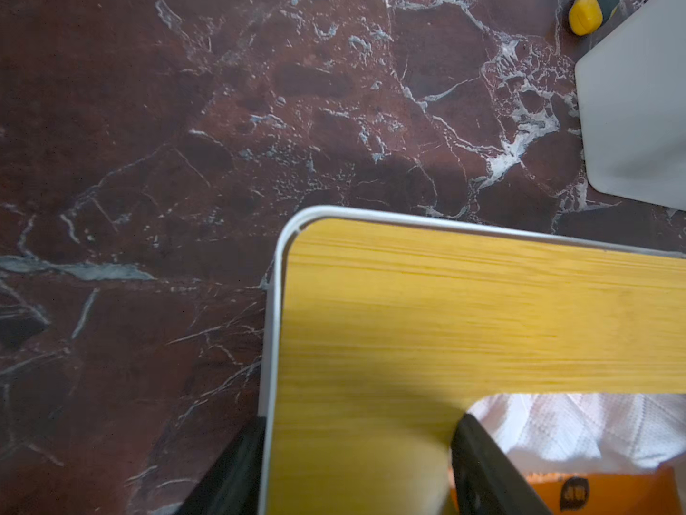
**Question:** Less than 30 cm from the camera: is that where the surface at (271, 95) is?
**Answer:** Yep

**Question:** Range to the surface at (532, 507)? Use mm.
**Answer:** The camera is 61 mm from the surface at (532, 507).

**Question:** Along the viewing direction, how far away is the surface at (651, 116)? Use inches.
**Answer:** Estimated at 8.4 in.

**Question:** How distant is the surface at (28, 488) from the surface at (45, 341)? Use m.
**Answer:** Best guess: 0.054 m.

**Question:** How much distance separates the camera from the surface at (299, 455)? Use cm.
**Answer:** Estimated at 8.1 cm.

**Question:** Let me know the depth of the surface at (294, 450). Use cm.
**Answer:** The depth is 8.1 cm.

